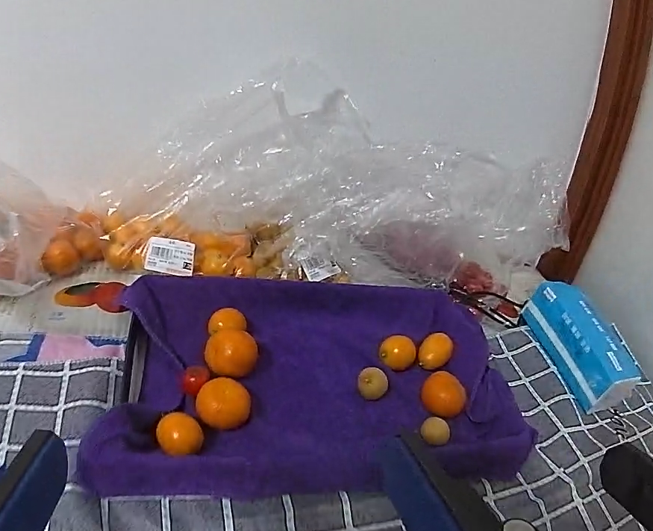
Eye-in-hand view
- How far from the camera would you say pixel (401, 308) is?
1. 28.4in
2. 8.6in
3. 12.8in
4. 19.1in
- 4
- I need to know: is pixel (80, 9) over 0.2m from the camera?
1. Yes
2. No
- 1
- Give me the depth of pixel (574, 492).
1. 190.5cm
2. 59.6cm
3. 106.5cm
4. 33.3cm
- 4
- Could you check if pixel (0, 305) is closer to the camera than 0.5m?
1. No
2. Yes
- 2
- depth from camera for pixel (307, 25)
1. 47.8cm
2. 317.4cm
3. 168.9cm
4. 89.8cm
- 1
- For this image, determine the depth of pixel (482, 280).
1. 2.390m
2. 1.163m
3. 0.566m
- 3
